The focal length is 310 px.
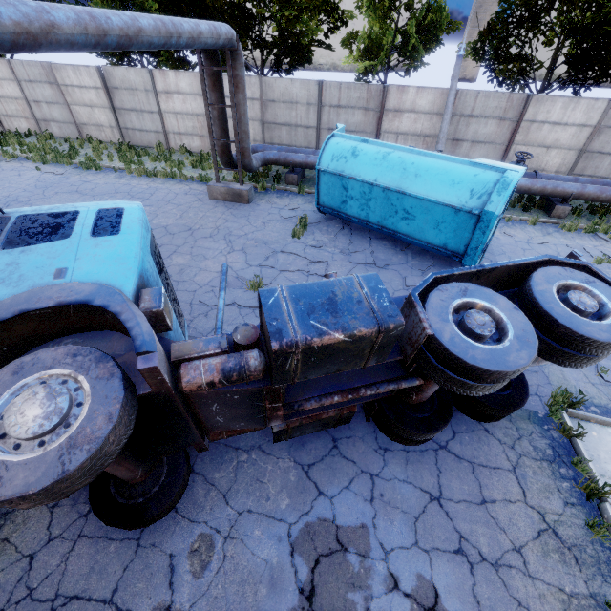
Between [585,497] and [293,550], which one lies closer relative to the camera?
[293,550]

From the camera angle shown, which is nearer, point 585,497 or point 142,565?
point 142,565

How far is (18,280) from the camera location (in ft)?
10.5

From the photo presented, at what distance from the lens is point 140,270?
3.57m

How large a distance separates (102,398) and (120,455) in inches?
53.0

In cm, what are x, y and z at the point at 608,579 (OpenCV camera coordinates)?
(389, 353, 392)

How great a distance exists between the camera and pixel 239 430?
4.56m

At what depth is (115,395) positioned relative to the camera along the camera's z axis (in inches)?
103

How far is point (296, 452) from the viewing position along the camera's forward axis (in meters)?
5.00

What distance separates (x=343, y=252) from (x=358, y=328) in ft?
23.1

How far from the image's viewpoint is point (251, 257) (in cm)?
935

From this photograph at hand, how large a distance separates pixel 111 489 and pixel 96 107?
67.6 ft

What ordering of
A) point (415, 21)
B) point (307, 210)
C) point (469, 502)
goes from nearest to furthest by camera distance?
1. point (469, 502)
2. point (307, 210)
3. point (415, 21)

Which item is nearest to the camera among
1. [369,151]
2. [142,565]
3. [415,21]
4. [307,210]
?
[142,565]

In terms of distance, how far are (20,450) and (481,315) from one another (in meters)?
4.50

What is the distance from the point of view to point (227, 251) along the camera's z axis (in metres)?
9.58

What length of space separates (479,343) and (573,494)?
134 inches

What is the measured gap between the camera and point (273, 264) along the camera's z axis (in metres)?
9.04

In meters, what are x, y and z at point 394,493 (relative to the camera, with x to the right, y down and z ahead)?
(1.34, 2.82, 4.60)

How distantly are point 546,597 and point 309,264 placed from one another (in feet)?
25.3

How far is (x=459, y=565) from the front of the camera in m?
3.98

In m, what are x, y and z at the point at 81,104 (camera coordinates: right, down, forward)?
(-12.48, -11.20, 17.03)

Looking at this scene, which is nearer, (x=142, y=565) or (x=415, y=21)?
(x=142, y=565)
